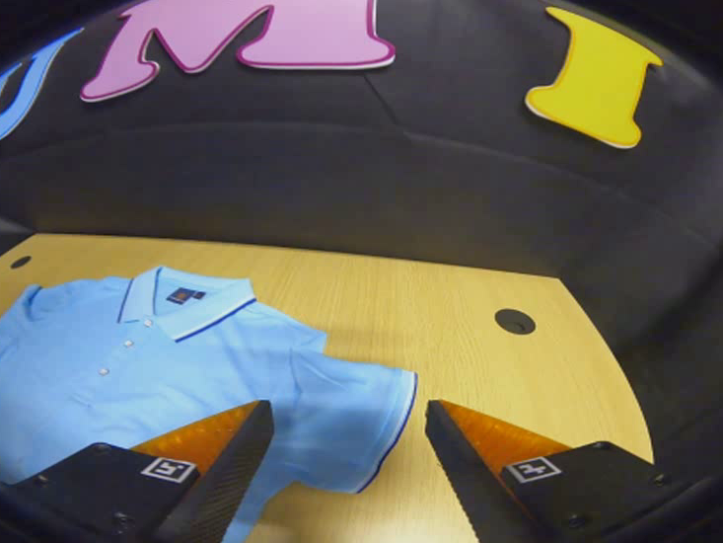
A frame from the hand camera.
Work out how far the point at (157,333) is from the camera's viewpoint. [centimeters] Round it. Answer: 26
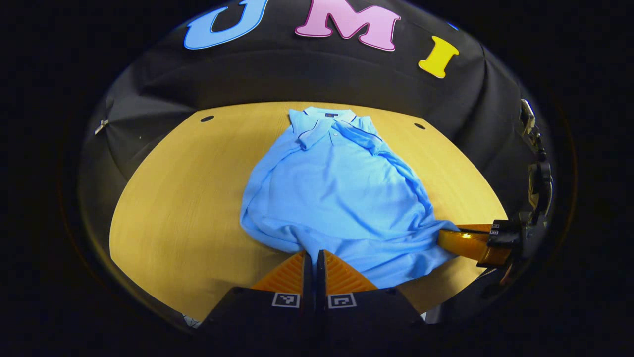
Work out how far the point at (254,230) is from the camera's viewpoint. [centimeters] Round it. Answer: 18
